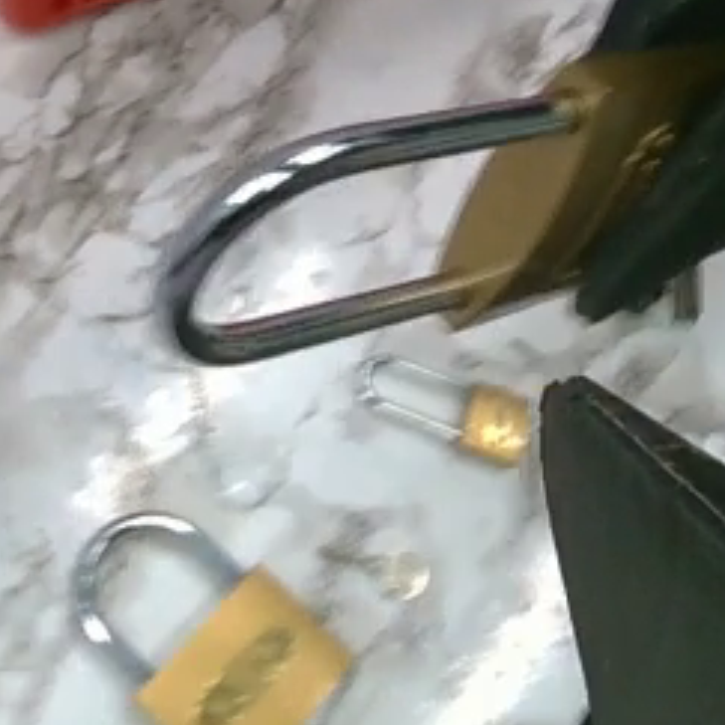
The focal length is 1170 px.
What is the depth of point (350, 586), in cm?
45.3
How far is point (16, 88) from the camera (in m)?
0.517
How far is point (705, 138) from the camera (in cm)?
19.5
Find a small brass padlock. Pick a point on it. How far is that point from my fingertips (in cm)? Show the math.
Where the fingertips would meet: pixel (226, 403), depth ≈ 14.9 cm
Small brass padlock: pixel (258, 666), depth ≈ 41.6 cm
Forward = object depth - fingertip depth = 41.6 - 14.9 = 26.7 cm
Right of the fingertips ≈ 0.0 cm
Down from the fingertips ≈ 12.8 cm
Distance = sqrt(forward^2 + right^2 + down^2) = sqrt(26.7^2 + 0.0^2 + 12.8^2) = 29.6 cm
